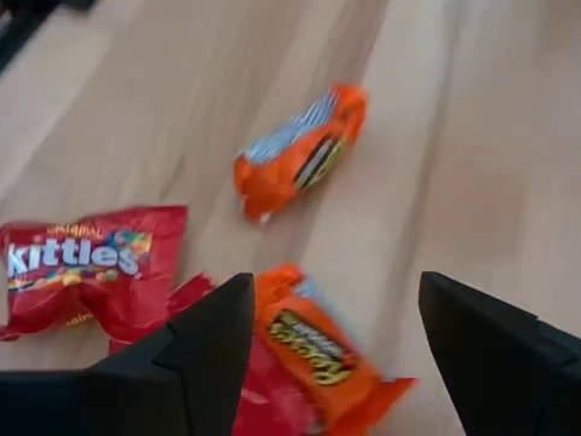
If this image were shown on a transparent display and viewed from its back, is the orange-wrapped candy seen at [287, 161] to the right or left of the red candy packet seen at [90, 267]? Answer: Left
If fog creeps into the image from the bottom edge, which of the orange-wrapped candy seen at [287, 161] or the red candy packet seen at [90, 267] is swallowed first? Answer: The red candy packet
Someone named the side of the red candy packet seen at [90, 267] that the orange-wrapped candy seen at [287, 161] is on and got it right. Which side did they name, right or left? Answer: Right
